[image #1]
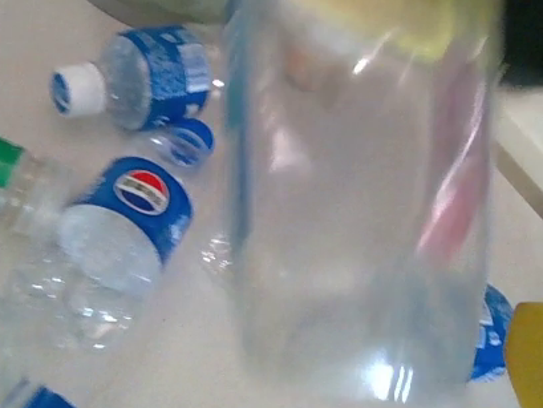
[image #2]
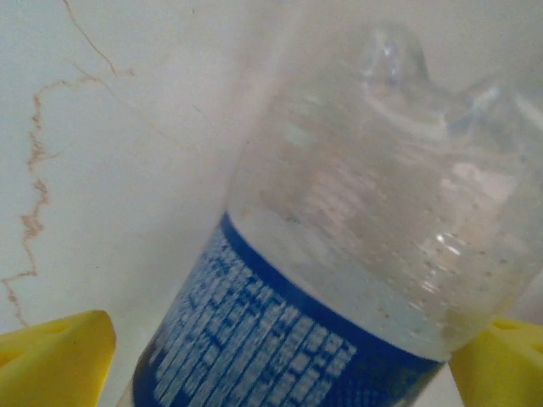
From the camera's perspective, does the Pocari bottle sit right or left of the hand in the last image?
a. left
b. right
b
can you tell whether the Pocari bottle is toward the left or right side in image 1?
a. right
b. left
b
